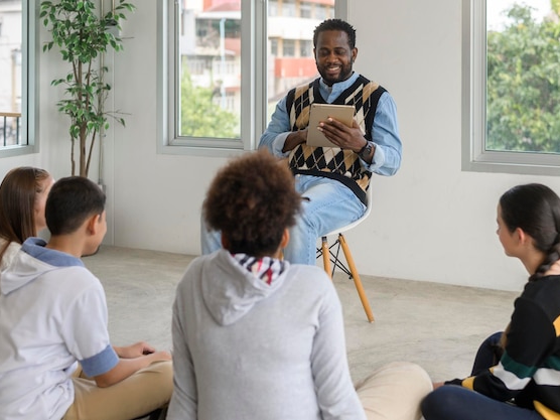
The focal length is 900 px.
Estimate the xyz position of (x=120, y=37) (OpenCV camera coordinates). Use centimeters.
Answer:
(-101, -109, 570)

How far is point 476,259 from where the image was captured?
479cm

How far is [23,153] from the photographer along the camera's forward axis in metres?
5.67

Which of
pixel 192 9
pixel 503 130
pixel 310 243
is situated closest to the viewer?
pixel 310 243

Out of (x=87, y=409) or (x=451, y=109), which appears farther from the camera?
(x=451, y=109)

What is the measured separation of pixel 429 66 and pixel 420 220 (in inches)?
32.7

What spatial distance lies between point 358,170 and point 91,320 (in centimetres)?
190

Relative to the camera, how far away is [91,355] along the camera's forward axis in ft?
7.14

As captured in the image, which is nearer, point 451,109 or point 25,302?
point 25,302

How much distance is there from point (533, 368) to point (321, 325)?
2.20 ft

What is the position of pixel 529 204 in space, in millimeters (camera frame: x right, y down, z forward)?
(622, -13, 2235)

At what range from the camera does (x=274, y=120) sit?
13.3ft

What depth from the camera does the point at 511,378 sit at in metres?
2.22

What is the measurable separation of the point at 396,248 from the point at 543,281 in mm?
2823

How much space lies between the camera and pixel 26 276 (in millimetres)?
2165

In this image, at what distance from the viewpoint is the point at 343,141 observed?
360cm

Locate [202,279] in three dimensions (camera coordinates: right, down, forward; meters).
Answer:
(-0.16, 0.14, 1.85)

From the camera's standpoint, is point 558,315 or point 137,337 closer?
point 558,315

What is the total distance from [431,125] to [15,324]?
3.15m

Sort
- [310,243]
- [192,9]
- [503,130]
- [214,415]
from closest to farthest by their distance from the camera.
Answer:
[214,415]
[310,243]
[503,130]
[192,9]

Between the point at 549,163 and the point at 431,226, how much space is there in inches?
27.8

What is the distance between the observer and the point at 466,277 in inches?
190

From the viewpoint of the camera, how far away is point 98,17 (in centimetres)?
570
